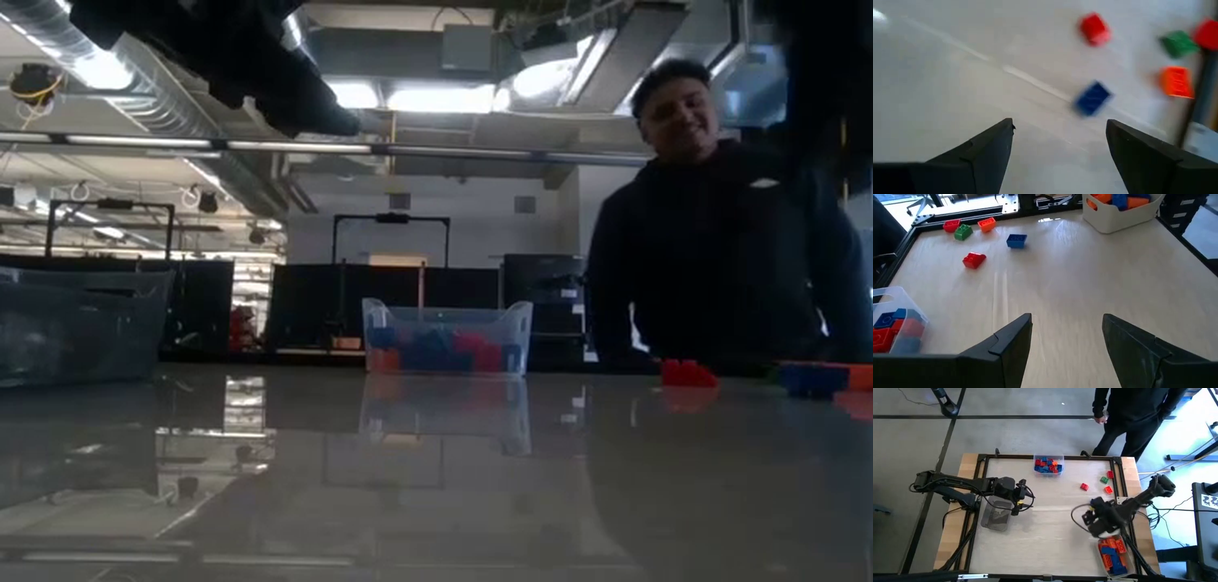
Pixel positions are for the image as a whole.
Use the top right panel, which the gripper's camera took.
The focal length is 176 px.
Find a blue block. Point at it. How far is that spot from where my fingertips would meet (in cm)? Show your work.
Where the fingertips would meet: pixel (1061, 126), depth ≈ 10.9 cm
Blue block: pixel (1093, 98), depth ≈ 25.2 cm
Forward = object depth − fingertip depth = 25.2 − 10.9 = 14.3 cm
Right of the fingertips ≈ 6.0 cm
Down from the fingertips ≈ -1.5 cm
Total distance = √(forward² + right² + down²) = √(14.3² + 6.0² + (-1.5)²) = 15.6 cm
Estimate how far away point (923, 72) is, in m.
0.260
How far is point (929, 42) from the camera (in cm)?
27.1
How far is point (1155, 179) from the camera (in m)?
0.071
